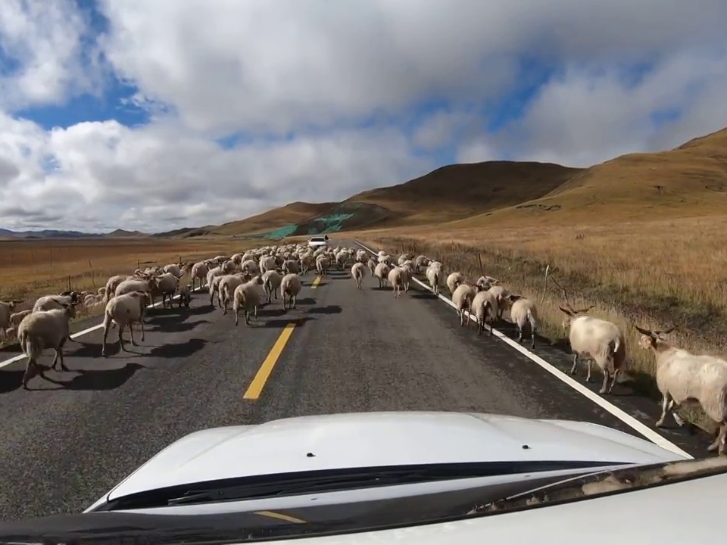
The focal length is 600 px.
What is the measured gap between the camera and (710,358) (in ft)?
17.7

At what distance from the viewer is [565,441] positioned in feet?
10.5

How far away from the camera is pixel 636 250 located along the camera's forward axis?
87.8ft

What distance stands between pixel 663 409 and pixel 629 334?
408 centimetres

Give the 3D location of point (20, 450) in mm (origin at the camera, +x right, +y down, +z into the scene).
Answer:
(-3022, 1570, 5285)

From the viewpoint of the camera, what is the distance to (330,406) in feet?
20.9

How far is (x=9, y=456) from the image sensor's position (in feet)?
16.8

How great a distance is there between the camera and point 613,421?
5693mm

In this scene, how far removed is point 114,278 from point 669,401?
1520 centimetres

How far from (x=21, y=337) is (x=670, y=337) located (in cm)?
970

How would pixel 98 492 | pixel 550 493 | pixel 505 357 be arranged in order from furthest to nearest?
pixel 505 357 > pixel 98 492 > pixel 550 493

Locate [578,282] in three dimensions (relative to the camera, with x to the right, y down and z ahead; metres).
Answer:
(6.80, 0.32, 18.70)

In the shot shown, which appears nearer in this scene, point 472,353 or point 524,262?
point 472,353

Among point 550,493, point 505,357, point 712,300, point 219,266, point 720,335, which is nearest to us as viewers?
point 550,493

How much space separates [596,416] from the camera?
5870mm

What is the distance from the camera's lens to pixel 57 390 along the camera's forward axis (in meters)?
7.39

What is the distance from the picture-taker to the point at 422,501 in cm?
230

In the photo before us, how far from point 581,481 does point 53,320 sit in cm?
840

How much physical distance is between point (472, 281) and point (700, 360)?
12.1 m

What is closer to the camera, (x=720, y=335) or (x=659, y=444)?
(x=659, y=444)

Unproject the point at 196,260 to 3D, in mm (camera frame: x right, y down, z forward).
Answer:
(-11742, -877, 42076)

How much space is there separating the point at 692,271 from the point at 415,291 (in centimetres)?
821

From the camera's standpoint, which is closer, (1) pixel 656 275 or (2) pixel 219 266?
(1) pixel 656 275
